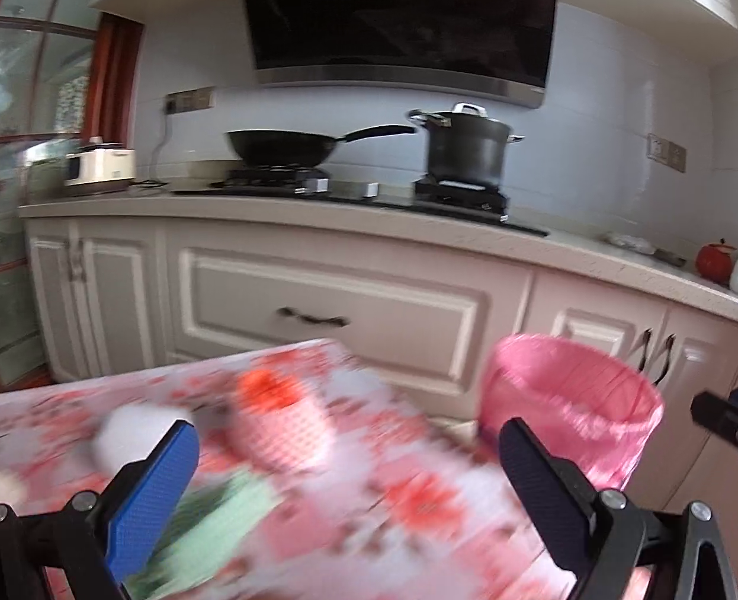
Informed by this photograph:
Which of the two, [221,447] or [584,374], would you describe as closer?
[221,447]

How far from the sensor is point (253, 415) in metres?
0.28

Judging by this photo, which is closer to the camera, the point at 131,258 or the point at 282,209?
the point at 282,209

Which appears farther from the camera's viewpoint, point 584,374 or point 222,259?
point 222,259

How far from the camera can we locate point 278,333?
716mm

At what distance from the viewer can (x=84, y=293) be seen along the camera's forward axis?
0.84 meters

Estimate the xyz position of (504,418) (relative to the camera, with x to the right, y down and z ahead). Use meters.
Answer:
(0.150, 0.127, 0.365)

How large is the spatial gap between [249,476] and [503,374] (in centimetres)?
27.8

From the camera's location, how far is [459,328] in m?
0.63

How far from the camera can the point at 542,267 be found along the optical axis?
55.9cm

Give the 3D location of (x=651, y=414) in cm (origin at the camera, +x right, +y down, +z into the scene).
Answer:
(31.6, 12.0, 30.0)

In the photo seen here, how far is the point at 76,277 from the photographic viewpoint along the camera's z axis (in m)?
0.82

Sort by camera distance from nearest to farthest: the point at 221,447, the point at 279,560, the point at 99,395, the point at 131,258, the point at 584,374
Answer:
the point at 279,560
the point at 221,447
the point at 99,395
the point at 584,374
the point at 131,258

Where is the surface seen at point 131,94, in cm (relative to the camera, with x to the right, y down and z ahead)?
(-105.9, -96.6, 121.5)

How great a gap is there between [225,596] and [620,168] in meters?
1.36

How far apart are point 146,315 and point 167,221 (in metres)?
0.26

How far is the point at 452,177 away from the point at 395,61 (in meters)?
0.47

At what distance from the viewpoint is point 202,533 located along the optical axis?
0.18 m

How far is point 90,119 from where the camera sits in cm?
110.7

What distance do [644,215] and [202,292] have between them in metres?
1.34

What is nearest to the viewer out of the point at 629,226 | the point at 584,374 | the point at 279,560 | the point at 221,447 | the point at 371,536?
the point at 279,560

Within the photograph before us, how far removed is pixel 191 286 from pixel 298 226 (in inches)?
11.81

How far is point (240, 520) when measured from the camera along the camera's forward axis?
0.693 ft
